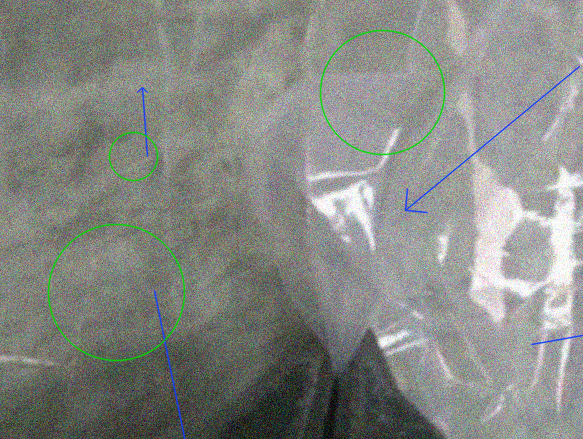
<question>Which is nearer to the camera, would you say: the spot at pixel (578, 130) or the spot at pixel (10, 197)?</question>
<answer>the spot at pixel (10, 197)</answer>
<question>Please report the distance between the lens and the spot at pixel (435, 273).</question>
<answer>16.6 cm</answer>
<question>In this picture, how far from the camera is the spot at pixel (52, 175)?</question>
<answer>12.8 cm</answer>
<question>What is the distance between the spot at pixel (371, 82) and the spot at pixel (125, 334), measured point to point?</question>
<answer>7.0 cm</answer>
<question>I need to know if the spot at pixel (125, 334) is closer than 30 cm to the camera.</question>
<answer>yes</answer>
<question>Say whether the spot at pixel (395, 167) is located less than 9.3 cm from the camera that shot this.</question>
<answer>no</answer>
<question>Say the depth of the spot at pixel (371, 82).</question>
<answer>15.9 cm</answer>
